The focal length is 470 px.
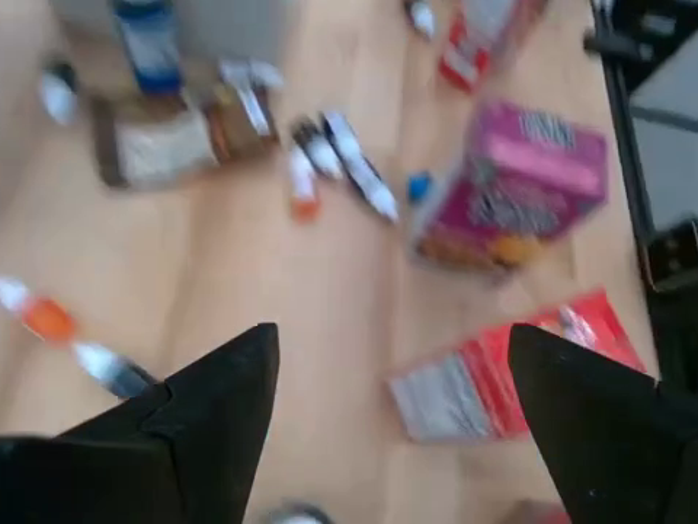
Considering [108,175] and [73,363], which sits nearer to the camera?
[73,363]

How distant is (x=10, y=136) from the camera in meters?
0.32

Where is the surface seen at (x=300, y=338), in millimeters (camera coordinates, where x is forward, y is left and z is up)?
(298, 31, -48)

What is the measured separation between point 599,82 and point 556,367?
0.45 metres

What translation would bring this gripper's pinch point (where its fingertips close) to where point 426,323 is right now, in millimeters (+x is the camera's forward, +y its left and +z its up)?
(206, -41, -22)

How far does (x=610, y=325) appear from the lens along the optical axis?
0.20 m

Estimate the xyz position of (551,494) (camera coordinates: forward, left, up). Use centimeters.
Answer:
(28.5, -12.5, -14.3)

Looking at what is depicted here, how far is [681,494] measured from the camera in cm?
5.7

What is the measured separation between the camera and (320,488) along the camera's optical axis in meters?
0.27

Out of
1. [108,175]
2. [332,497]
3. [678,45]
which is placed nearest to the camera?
[332,497]

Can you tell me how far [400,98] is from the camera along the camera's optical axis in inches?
15.40

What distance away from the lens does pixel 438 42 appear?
42.5 centimetres

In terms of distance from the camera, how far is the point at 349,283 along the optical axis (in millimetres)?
318

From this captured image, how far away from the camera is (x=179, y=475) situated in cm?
6.1

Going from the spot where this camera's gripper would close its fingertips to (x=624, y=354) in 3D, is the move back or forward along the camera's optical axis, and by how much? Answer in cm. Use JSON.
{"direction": "forward", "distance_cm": 8.3}

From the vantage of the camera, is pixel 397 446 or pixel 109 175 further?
pixel 109 175

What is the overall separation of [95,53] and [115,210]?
13.8 centimetres

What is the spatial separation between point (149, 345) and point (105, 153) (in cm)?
13.9

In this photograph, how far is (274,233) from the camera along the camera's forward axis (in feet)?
1.06

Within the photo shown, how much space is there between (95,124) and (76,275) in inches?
4.42

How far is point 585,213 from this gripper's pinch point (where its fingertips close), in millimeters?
176

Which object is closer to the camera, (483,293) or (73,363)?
(73,363)

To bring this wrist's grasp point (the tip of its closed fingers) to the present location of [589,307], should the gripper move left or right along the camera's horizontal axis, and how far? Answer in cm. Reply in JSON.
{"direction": "right", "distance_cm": 9.1}

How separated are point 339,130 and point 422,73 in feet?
0.38

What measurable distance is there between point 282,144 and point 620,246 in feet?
0.91

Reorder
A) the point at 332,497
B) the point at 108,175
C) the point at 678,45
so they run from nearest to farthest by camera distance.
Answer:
the point at 332,497 < the point at 108,175 < the point at 678,45

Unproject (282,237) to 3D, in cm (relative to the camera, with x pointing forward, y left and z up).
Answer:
(32.3, 4.5, 1.6)
